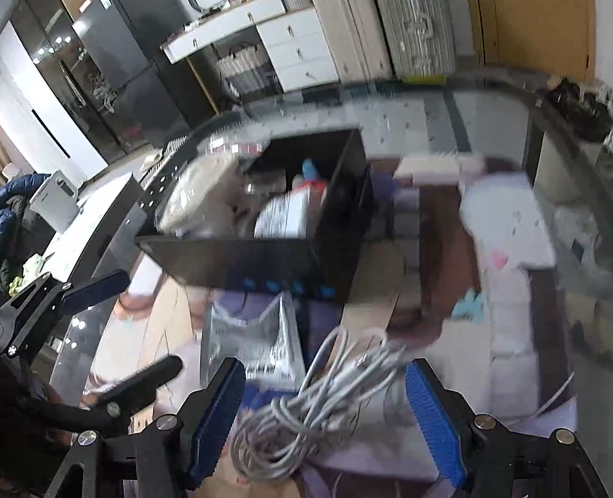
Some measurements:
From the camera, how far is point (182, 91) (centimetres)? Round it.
176 centimetres.
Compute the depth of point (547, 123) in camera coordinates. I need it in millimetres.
276 millimetres, roughly.
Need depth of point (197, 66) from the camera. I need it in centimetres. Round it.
Somewhere near 170 centimetres.
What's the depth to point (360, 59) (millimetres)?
Approximately 1340 millimetres.
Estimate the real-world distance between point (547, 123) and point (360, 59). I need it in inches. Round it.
It comes to 54 inches.
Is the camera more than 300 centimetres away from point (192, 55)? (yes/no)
no
